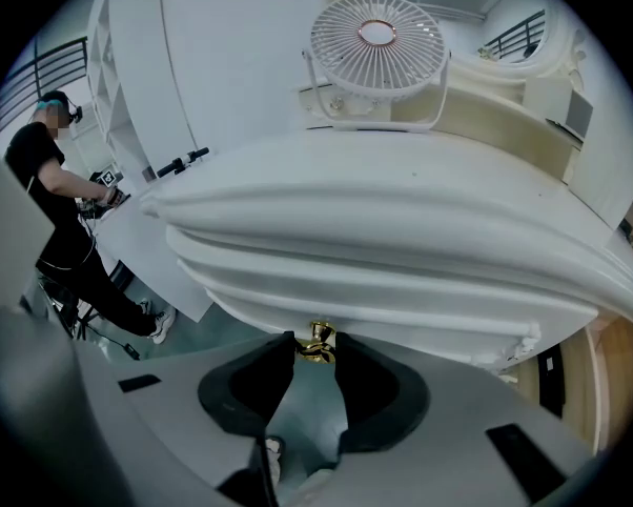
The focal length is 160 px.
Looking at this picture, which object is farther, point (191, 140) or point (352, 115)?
point (191, 140)

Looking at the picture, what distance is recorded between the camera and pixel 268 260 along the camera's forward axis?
90 mm

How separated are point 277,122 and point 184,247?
0.486m

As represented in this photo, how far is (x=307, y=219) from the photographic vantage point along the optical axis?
0.046 metres

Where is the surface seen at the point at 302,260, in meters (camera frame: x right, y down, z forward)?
(-0.007, 0.004, 0.083)

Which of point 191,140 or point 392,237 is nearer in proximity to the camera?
point 392,237

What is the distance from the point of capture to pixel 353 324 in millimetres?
100

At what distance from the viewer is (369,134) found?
13.1 centimetres

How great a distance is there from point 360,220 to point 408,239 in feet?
0.045

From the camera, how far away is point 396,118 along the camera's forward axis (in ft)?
0.687

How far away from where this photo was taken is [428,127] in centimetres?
12.8

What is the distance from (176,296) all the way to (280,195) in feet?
3.673

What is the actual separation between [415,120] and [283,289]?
0.214 metres

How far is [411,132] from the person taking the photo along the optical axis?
0.439 ft

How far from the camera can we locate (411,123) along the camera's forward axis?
0.127 meters

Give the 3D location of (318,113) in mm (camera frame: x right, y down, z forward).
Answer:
(4, -259, 238)

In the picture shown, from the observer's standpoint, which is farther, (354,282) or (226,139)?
(226,139)

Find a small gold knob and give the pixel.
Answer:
[314, 341]
